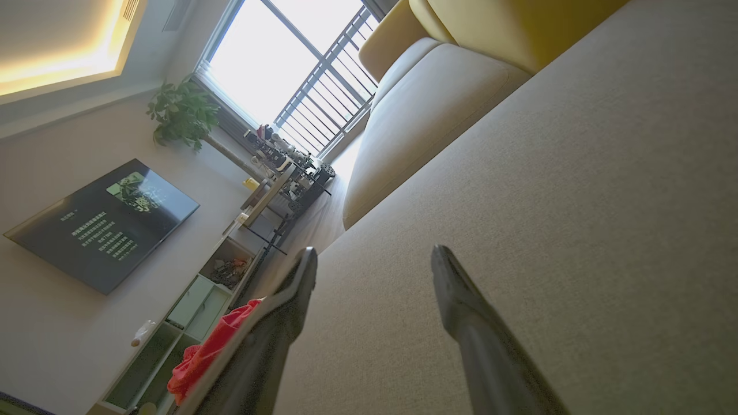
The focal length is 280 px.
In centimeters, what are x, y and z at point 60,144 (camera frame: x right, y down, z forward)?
(-270.9, -75.6, 236.5)

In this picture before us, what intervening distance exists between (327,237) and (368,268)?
5.304 ft

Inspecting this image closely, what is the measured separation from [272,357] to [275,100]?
4.62 m

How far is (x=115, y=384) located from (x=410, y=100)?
7.584 ft

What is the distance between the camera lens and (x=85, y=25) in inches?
88.02

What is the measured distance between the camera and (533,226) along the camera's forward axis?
21.9 centimetres

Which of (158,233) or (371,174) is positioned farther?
(158,233)

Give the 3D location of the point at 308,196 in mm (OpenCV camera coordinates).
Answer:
(-693, -389, 3246)

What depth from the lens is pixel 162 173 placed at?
115.93 inches

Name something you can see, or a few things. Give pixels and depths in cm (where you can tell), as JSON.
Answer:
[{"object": "garment", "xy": [213, 346]}, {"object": "television", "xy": [103, 224], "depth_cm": 225.0}]

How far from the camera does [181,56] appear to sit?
11.331 ft

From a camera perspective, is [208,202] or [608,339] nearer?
[608,339]

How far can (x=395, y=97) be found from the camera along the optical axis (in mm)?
1242

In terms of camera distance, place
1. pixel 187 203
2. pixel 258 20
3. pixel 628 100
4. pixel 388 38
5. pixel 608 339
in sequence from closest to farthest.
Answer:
1. pixel 608 339
2. pixel 628 100
3. pixel 388 38
4. pixel 187 203
5. pixel 258 20

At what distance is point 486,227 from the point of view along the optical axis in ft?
0.83

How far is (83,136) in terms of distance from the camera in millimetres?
2552

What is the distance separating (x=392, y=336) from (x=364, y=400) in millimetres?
59

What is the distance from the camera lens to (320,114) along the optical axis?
4070 millimetres
